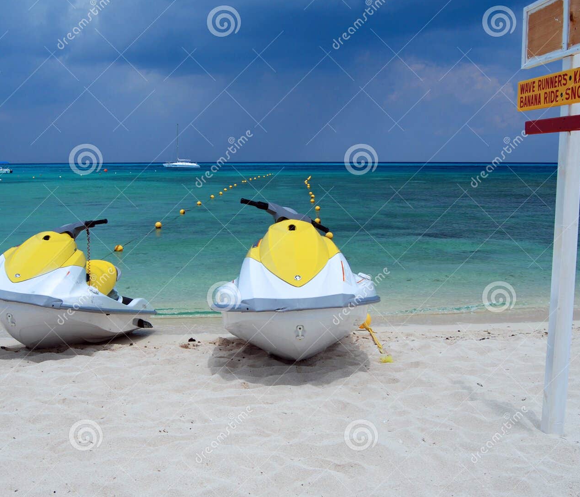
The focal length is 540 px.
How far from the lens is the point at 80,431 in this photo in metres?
4.44

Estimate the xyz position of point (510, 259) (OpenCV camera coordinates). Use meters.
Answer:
(5.61, 0.27, 13.63)

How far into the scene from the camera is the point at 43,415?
4736 millimetres

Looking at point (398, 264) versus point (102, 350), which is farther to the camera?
point (398, 264)

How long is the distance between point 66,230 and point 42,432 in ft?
10.6

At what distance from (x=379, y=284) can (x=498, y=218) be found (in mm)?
14098

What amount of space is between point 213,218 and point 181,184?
29.2 metres

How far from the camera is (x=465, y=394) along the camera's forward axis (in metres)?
5.17

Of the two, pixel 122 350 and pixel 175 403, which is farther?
pixel 122 350

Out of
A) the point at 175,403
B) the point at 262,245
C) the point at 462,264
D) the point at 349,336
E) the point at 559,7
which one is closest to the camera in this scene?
the point at 559,7

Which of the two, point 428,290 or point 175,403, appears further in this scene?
point 428,290

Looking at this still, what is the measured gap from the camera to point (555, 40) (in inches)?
161

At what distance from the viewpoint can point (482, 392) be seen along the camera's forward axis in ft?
17.1

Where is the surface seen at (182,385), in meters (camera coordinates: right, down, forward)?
(-1.09, 1.39, 5.51)

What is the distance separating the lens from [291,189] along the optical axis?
44860 millimetres

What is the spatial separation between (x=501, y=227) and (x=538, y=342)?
13.9 meters

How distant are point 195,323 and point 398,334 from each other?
3.28 m

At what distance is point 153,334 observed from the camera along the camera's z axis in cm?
798

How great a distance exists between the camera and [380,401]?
16.5 feet

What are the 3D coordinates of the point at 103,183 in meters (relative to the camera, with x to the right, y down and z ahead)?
(-19.15, -6.67, 55.24)

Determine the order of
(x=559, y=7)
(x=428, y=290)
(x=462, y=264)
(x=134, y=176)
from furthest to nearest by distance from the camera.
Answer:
(x=134, y=176) > (x=462, y=264) > (x=428, y=290) > (x=559, y=7)

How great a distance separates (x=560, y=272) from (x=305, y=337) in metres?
2.38

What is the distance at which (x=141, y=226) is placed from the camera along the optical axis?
20.8 meters
